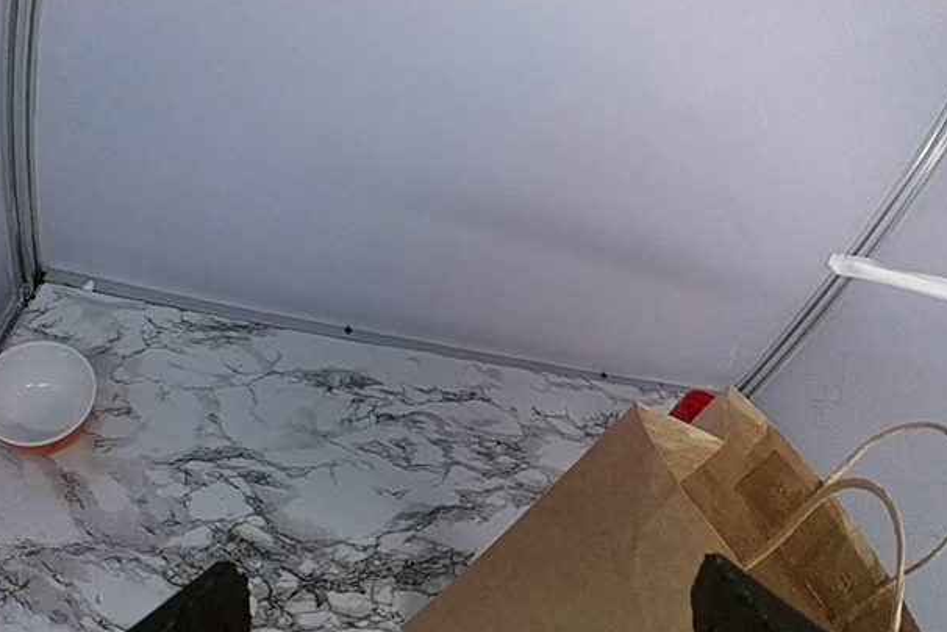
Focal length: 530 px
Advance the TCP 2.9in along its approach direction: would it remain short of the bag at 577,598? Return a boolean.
True
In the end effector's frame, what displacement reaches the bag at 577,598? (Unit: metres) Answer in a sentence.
The hand-frame displacement from the fingertips to the bag at 577,598 is 0.059m right, 0.153m down and 0.105m forward.
